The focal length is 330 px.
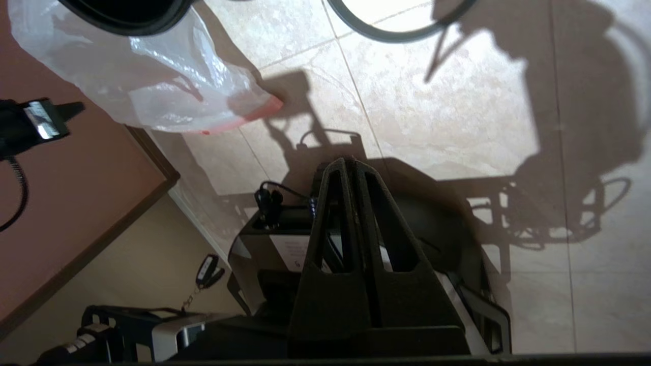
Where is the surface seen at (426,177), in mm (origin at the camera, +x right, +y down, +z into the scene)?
(203, -15, 672)

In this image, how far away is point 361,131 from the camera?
65.8 cm

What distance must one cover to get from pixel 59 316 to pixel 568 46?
108.7cm

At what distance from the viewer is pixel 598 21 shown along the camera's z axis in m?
0.432

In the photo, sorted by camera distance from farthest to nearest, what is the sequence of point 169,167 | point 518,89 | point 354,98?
point 169,167
point 354,98
point 518,89

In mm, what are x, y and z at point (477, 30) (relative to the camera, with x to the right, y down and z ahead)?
(223, -230, 485)

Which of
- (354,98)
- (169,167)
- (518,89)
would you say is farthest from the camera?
(169,167)

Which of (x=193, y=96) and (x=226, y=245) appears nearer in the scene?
(x=193, y=96)

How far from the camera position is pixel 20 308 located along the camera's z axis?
24.98 inches

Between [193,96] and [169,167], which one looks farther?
[169,167]

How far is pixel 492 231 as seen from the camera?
2.298 feet

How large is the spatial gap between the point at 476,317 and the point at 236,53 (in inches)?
25.56

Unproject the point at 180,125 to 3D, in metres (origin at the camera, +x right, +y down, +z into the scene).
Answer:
(-0.322, -0.131, 0.722)

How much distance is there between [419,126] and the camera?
61.0cm

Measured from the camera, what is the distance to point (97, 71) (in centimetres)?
59.4

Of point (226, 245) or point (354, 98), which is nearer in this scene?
point (354, 98)

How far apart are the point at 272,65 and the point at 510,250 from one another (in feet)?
2.082

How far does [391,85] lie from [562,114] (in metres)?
0.275

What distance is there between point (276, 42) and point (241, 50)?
8.2 cm

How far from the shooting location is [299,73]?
2.061ft

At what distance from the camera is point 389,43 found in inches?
21.20

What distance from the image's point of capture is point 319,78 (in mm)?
620

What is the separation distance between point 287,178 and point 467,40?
1.599ft
